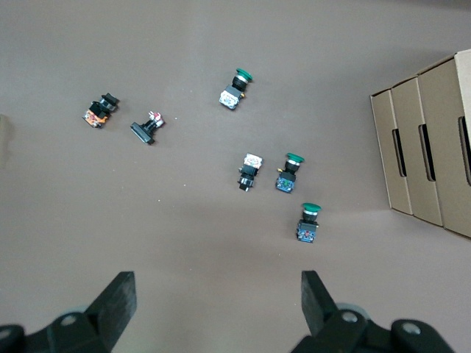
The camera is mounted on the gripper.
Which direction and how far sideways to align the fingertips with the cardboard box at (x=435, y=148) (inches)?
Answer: 11.8 inches to the right or so.
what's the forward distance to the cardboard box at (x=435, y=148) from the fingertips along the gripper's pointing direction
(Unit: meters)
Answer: About 0.252 meters, forward only.
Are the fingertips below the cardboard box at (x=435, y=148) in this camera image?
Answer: Yes.
